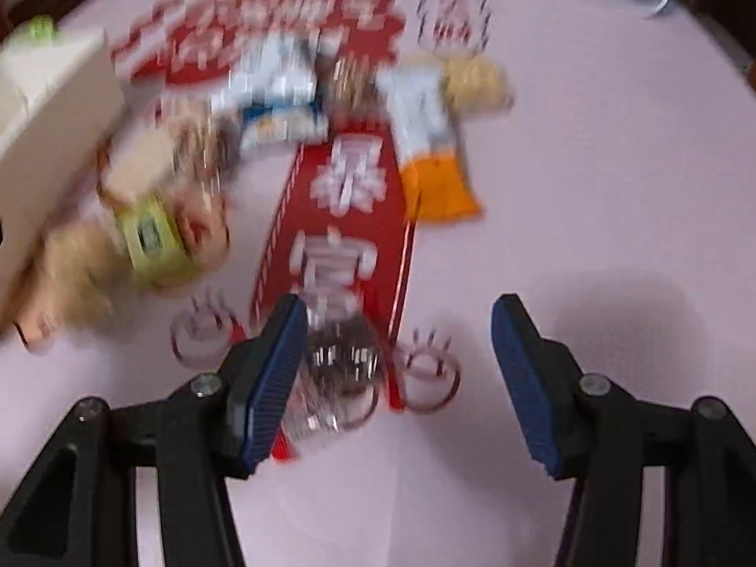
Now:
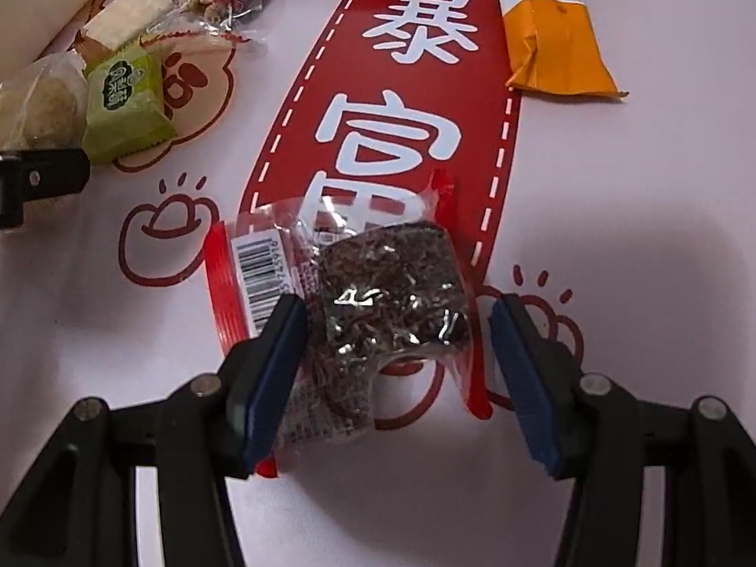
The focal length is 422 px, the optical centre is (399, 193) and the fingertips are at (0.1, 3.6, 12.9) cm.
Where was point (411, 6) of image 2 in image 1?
[341, 158]
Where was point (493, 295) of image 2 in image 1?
[400, 350]
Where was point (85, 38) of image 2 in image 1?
[109, 191]
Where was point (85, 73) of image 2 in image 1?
[117, 223]
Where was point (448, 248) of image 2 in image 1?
[371, 331]
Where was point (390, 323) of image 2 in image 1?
[341, 367]
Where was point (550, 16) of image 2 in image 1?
[429, 169]
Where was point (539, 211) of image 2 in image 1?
[428, 296]
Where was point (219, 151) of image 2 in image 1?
[229, 279]
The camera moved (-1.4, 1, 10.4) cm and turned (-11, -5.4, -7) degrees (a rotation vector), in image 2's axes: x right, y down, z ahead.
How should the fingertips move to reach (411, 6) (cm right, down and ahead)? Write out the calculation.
Same point in image 1: (341, 158)
Lens distortion: too large to triangulate
Estimated depth ≈ 20.1 cm
Right of the camera ≈ 0.7 cm
Down from the camera ≈ -9.6 cm
From the fingertips = (right, down, depth) - fingertips = (0.7, -9.6, 20.1) - (0.1, 3.6, 12.9) = (0.6, -13.2, 7.2) cm
Would the fingertips close on that exact spot? no
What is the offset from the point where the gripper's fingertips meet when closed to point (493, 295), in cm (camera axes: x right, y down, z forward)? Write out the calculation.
Same point in image 1: (400, 350)
Lens distortion: small
Corrected for the turn = (400, 350) rotated by (11, 5.4, 7) degrees = (425, 265)
Disparity in x = 425 - 493 = -68 px
Pixels from centre = 425 - 399 = 26 px
Depth = (focal length × move right - pixels from centre × move ahead) / disparity = (422 × (-1.4) - 26 × 10.4) / (-68) = (-590.8 - 270.4) / (-68) = -861.2 / (-68) = 12.7 cm
Right of the camera = (x - centre x) × depth / focal length = (493 - 399) × 12.7 / 422 = 2.8 cm
Down from the camera = (y - centre y) × depth / focal length = (295 - 193) × 12.7 / 422 = 3.1 cm
From the fingertips = (right, down, depth) - fingertips = (2.8, 3.1, 12.7) - (0.1, 3.6, 12.9) = (2.7, -0.5, -0.2) cm
Would the fingertips close on that exact spot? maybe
